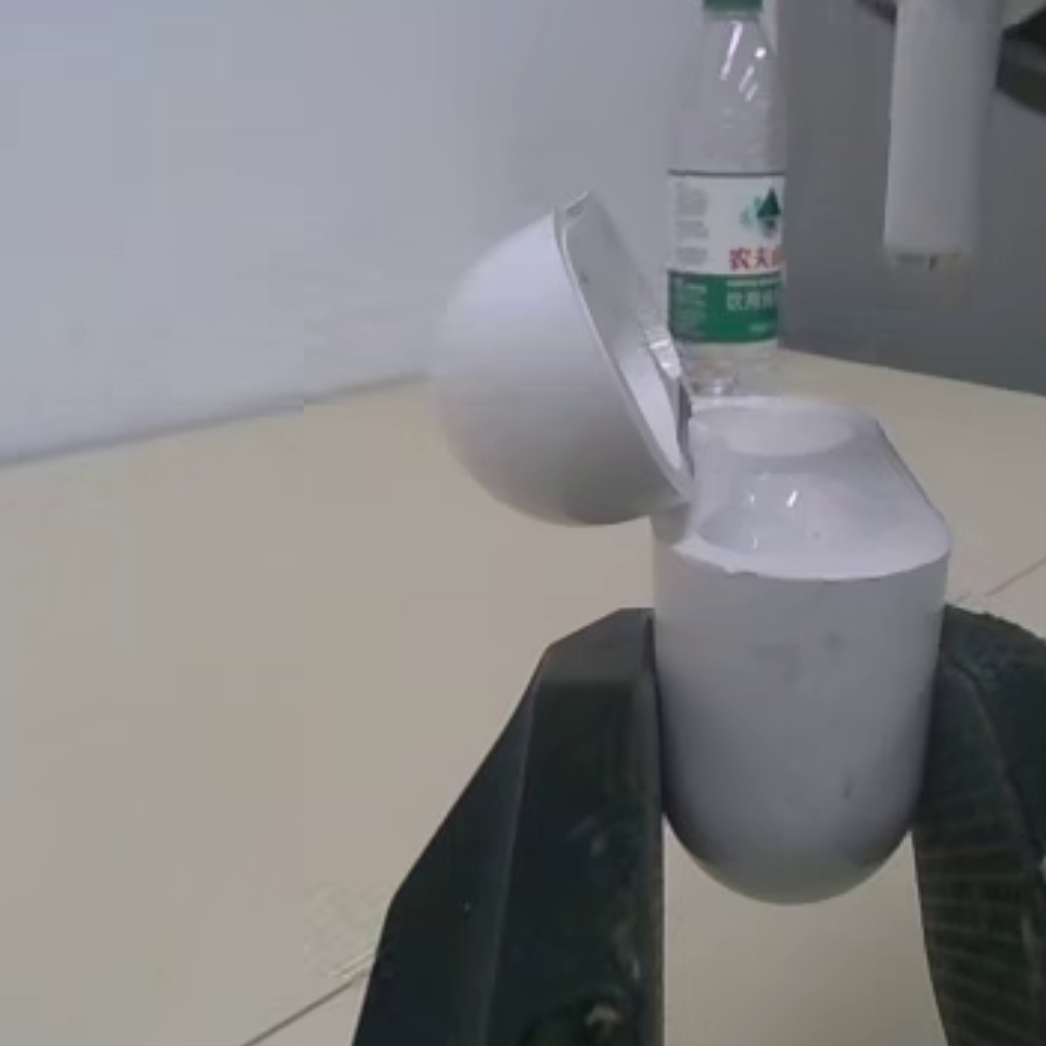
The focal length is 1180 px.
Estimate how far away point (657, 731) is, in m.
0.08
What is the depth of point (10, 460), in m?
0.55
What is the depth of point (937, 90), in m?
0.07
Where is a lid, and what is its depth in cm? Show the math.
Position in the image: (561, 412)
Opposite edges: (506, 239), (601, 521)
Span in the image = sqrt((601 - 506)^2 + (521 - 239)^2) = 298 px
Real span ≈ 2.0 cm
Depth = focal length * real span / span in the image = 1180 * 2.0 / 298 = 7.9 cm
